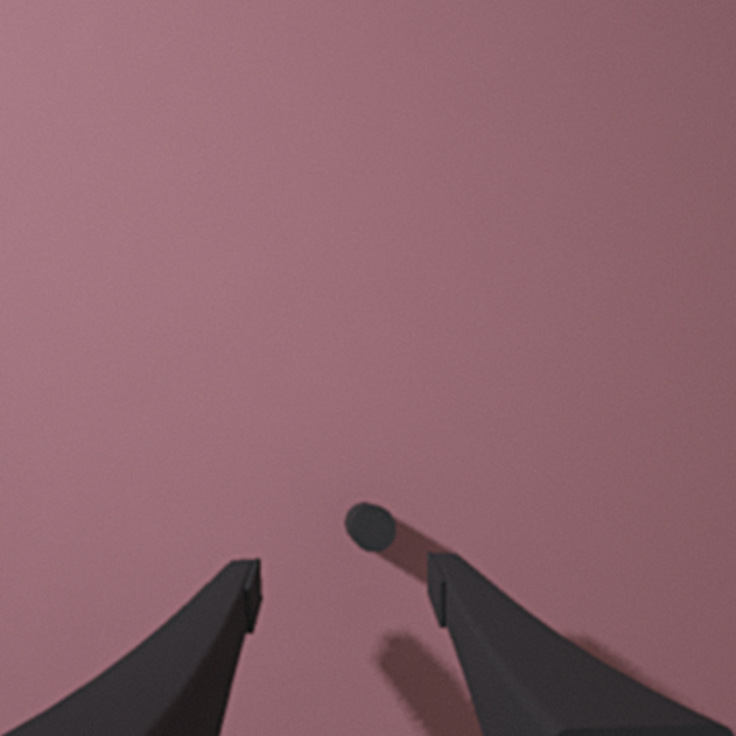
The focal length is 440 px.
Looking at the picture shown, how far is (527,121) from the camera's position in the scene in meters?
0.245

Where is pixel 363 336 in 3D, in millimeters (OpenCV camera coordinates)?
(-3, -13, 199)

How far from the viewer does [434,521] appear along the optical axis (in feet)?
0.600

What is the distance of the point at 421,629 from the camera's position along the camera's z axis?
17.1cm

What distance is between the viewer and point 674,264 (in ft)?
0.769

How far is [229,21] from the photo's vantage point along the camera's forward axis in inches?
9.21

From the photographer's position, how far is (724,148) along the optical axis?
0.850 ft

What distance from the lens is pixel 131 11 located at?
22.7cm

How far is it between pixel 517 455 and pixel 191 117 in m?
0.224

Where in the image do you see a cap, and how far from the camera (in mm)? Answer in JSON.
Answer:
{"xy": [370, 527], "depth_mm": 156}

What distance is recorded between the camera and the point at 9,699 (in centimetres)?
14.2

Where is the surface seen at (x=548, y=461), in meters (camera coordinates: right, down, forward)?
(0.077, 0.042, 0.197)
